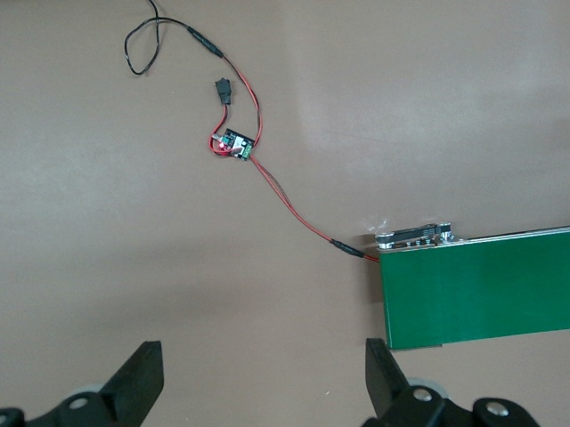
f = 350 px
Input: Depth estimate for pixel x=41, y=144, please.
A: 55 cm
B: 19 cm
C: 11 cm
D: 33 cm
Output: A
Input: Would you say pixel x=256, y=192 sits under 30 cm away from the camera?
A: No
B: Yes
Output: A
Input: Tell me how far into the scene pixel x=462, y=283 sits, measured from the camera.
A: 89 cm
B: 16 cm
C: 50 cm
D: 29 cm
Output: C
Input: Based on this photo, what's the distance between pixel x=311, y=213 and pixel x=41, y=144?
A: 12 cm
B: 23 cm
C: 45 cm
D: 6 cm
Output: C
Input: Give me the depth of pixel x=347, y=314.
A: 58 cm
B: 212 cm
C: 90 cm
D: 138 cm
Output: A
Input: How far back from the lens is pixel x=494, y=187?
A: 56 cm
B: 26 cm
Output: A
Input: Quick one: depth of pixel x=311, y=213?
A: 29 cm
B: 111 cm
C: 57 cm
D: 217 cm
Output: C
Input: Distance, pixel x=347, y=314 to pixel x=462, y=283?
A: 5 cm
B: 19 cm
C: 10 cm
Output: B
